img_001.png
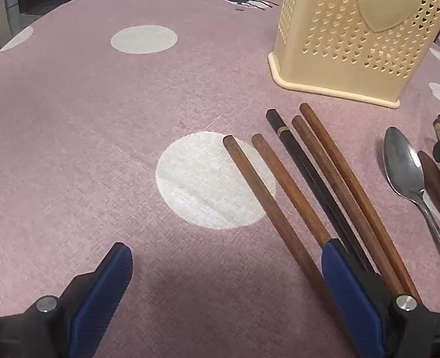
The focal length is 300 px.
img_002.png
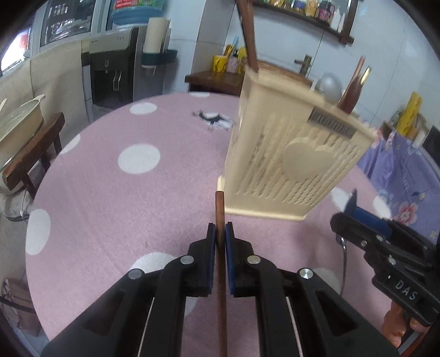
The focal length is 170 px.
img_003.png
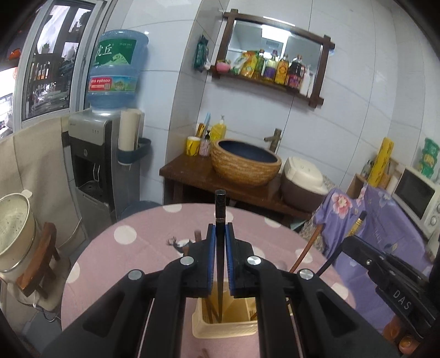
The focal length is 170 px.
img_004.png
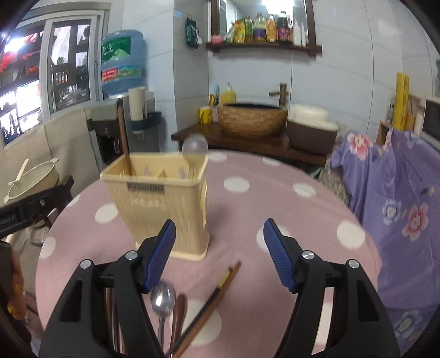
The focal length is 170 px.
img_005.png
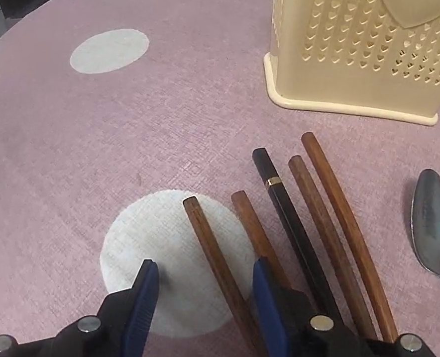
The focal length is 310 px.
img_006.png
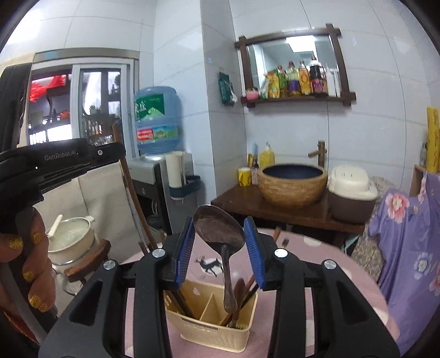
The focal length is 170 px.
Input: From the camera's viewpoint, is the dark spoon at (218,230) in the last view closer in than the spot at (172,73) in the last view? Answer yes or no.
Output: Yes
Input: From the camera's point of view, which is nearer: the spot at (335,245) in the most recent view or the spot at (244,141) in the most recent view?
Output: spot at (335,245) in the most recent view
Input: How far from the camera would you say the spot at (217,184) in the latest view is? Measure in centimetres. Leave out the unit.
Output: 97.9
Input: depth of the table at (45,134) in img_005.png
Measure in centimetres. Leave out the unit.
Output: 17.4
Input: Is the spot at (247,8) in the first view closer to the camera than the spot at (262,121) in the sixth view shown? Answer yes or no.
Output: Yes
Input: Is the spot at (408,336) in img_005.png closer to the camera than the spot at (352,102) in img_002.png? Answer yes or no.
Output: Yes
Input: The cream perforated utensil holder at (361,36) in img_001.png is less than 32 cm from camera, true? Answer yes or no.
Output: Yes
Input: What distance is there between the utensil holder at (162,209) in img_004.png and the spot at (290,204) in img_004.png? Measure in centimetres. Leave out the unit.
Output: 29.5
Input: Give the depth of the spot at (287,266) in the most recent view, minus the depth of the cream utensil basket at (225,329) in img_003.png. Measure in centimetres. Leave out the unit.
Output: -10.7
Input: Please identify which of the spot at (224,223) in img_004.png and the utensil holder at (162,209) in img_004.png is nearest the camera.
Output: utensil holder at (162,209) in img_004.png
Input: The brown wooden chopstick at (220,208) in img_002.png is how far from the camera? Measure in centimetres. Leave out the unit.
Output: 13.9
